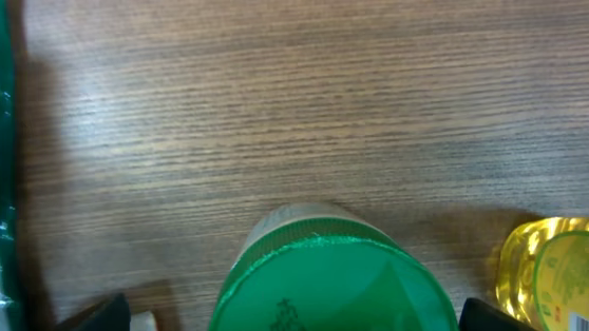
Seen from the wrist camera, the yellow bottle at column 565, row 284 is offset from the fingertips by 4.2 inches to the right.
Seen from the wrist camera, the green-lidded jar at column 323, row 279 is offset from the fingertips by 0.3 inches to the right.
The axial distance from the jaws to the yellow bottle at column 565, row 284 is 1.3 inches.
